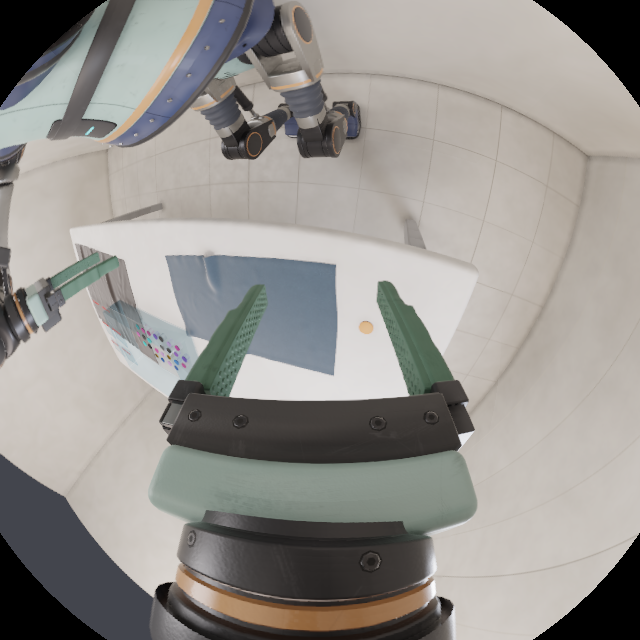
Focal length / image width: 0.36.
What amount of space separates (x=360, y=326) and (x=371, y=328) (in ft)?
0.070

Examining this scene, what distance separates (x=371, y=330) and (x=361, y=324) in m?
0.023

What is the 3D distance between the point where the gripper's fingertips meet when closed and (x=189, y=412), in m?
0.126

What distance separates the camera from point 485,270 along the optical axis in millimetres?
912

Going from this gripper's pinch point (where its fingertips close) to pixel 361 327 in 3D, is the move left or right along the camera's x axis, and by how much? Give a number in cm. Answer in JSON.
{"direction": "right", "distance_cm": 7.8}

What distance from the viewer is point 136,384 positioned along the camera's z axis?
7.823ft

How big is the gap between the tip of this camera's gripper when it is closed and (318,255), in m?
0.242

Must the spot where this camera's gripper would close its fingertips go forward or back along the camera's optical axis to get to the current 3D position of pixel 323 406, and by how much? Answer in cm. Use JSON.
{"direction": "back", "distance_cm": 10.6}

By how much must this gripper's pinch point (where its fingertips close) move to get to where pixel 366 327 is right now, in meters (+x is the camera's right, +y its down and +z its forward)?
(0.087, 0.034, 0.267)

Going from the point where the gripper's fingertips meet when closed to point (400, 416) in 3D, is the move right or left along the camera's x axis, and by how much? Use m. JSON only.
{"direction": "right", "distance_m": 0.021}

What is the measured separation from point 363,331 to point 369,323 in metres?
0.023

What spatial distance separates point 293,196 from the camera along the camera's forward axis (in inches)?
41.15

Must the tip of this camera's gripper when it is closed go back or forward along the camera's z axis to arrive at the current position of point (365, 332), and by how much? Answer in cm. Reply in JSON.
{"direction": "forward", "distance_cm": 27.4}

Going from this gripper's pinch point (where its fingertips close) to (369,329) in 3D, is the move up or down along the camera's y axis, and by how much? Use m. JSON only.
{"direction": "down", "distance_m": 0.038}

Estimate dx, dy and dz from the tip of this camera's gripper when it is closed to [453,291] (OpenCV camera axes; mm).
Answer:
(222, -27, 174)

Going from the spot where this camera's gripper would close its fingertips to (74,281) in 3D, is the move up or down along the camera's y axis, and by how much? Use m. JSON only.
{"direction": "up", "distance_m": 0.027}

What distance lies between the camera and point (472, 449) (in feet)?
3.849

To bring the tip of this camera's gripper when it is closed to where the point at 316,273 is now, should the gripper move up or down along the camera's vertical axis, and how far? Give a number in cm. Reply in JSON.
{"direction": "up", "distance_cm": 6.3}

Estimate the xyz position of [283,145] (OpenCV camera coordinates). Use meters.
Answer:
(-0.179, -0.857, 0.904)

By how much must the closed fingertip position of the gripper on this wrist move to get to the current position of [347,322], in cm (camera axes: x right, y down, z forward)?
(5.2, 2.5, 27.9)
